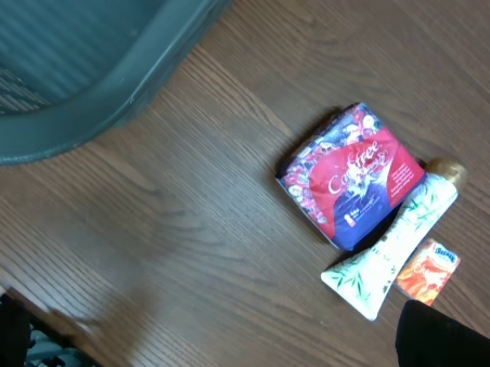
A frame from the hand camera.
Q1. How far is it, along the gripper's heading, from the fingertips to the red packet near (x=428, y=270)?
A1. ~0.273 m.

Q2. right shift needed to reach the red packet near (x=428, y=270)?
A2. Yes.

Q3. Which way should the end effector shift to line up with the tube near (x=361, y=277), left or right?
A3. Right.

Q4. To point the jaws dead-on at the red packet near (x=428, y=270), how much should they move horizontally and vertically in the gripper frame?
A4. 0.269 m to the right and 0.197 m down.

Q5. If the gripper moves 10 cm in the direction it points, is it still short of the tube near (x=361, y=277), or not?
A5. Yes.

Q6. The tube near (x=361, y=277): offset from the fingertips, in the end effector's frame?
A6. 0.177 m to the right, 0.190 m down and 0.251 m forward.

